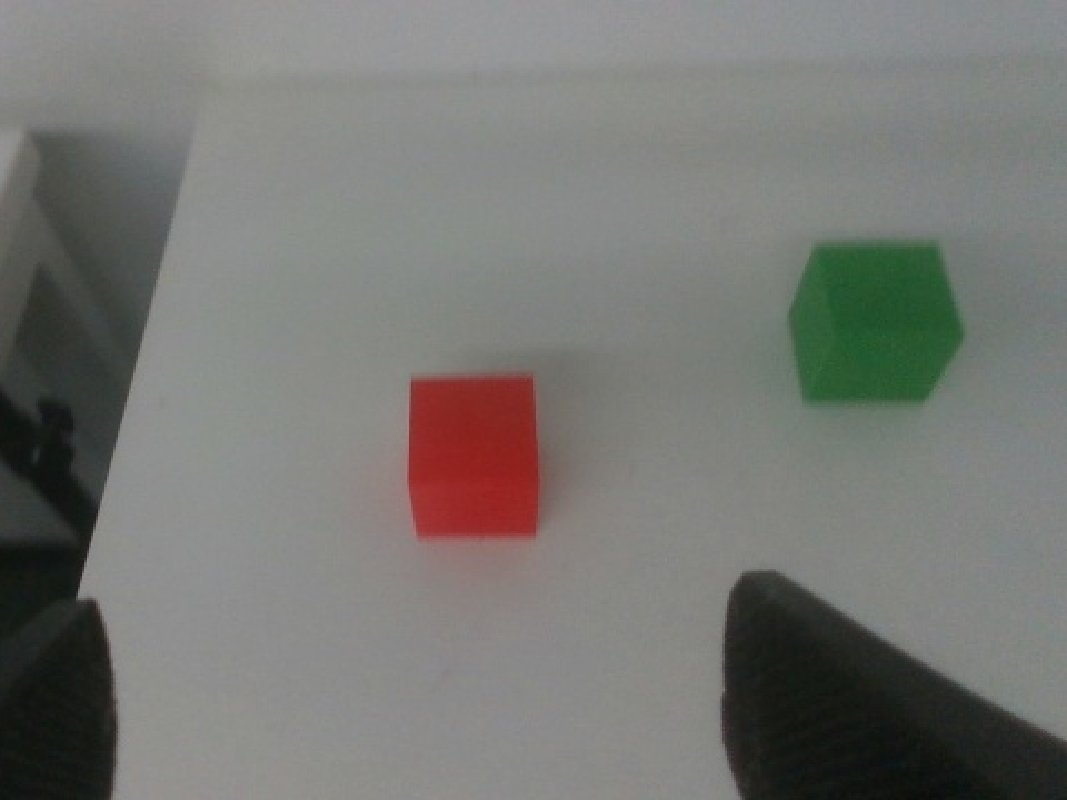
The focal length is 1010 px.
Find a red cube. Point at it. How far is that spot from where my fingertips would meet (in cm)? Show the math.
Where the fingertips would meet: at (429, 662), depth ~ 11.9 cm
Red cube: at (472, 478), depth ~ 38.2 cm
Ahead = object depth - fingertip depth = 38.2 - 11.9 = 26.3 cm
Right of the fingertips ~ 2.5 cm
Down from the fingertips ~ -0.1 cm
Distance = sqrt(ahead**2 + right**2 + down**2) = sqrt(26.3**2 + 2.5**2 + (-0.1)**2) = 26.4 cm
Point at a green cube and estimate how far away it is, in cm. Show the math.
Position in the image: (876, 332)
Opposite edges: (790, 322), (959, 322)
Apparent size = 959 - 790 = 169 px
Physical size ~ 7.0 cm
Distance = focal length * physical size / apparent size = 1010 * 7.0 / 169 = 41.8 cm
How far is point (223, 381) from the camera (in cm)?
48.8
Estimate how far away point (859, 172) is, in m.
0.517
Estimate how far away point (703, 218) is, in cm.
51.1
